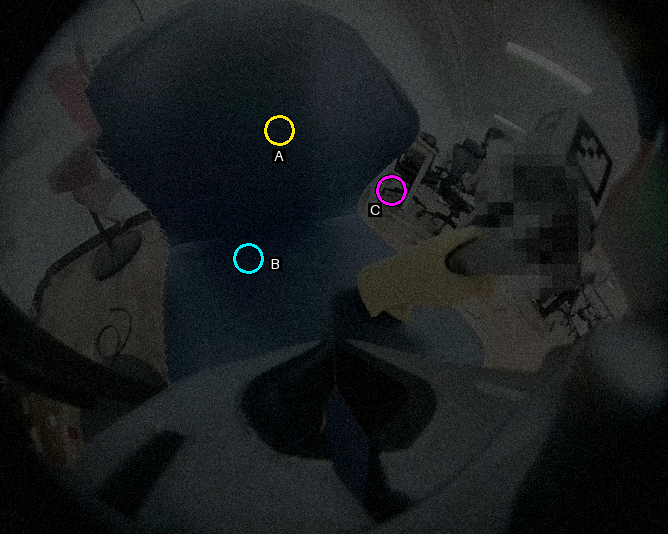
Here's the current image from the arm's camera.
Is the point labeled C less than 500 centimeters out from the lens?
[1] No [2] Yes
2

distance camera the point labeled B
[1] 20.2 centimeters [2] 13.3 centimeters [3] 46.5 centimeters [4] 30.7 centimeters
1

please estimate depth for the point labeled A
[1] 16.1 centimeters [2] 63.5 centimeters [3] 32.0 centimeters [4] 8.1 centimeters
1

